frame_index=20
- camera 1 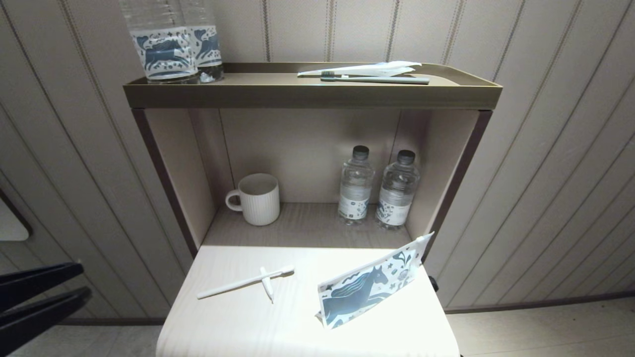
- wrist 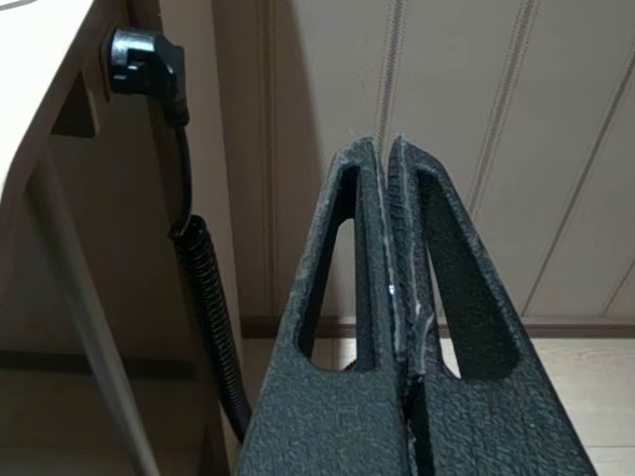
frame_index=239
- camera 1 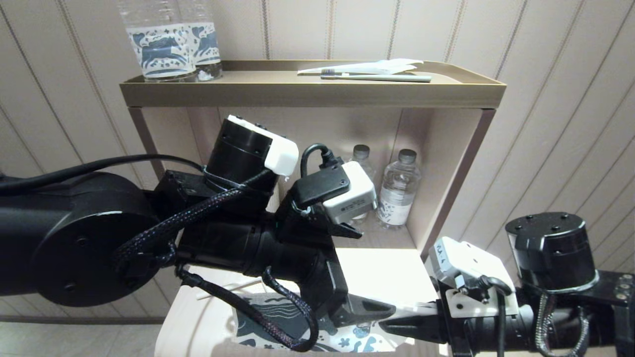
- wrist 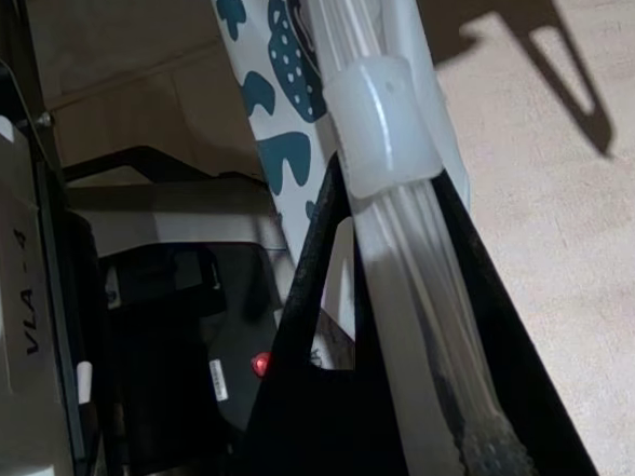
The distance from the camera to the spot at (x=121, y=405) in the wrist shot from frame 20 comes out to 0.52 m.
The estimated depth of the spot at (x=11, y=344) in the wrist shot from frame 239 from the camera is 0.29 m.
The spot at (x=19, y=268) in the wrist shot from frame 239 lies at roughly 0.32 m from the camera.
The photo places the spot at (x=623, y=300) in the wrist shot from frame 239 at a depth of 0.20 m.
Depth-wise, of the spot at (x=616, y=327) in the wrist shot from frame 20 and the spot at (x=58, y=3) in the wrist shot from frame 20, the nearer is the spot at (x=58, y=3) in the wrist shot from frame 20.
